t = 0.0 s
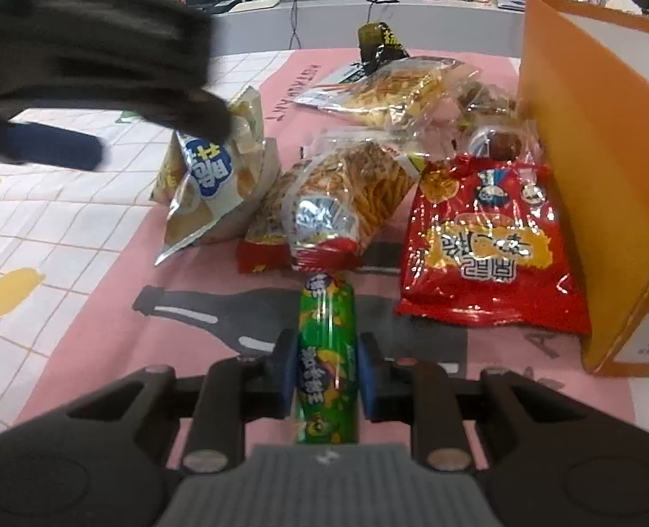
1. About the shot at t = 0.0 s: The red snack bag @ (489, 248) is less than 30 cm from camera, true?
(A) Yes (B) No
(A) Yes
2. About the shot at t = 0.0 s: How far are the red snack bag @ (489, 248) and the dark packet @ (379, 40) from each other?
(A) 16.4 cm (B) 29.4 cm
(B) 29.4 cm
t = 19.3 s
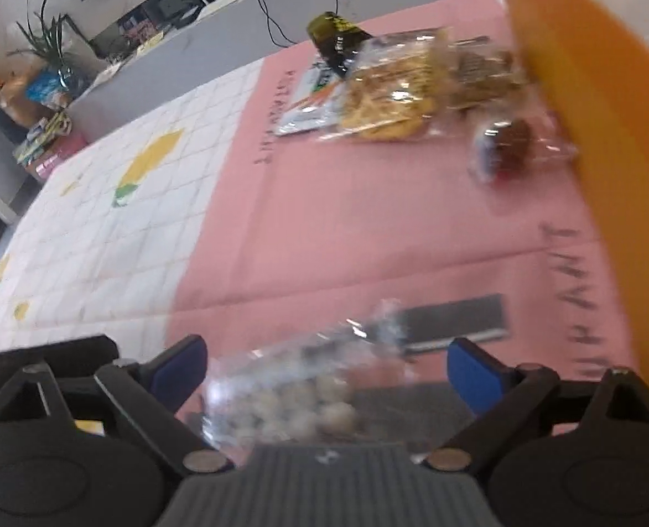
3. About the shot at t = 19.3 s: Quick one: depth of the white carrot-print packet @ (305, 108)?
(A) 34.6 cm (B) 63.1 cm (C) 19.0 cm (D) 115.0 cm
(A) 34.6 cm
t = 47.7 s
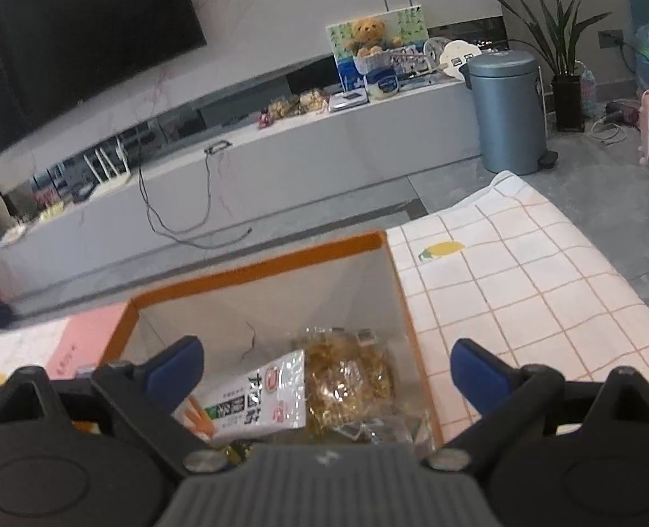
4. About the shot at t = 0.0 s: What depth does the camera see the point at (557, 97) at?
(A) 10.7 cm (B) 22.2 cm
(B) 22.2 cm
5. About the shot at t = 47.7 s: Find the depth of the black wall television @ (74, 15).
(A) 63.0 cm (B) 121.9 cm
(B) 121.9 cm
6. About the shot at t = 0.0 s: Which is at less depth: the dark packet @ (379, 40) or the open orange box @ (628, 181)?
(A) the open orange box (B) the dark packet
(A) the open orange box
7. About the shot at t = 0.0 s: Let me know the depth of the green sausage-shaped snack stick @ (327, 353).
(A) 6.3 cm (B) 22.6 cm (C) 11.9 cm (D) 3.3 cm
(C) 11.9 cm
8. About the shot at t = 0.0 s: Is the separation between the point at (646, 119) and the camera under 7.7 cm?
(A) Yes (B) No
(B) No
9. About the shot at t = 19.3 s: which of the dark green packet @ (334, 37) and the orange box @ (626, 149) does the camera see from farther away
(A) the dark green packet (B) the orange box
(A) the dark green packet
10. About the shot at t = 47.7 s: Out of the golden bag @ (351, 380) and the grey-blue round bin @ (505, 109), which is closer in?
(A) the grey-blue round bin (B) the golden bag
(B) the golden bag
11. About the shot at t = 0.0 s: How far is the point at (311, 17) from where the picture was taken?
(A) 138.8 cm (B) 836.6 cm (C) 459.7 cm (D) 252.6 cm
(A) 138.8 cm
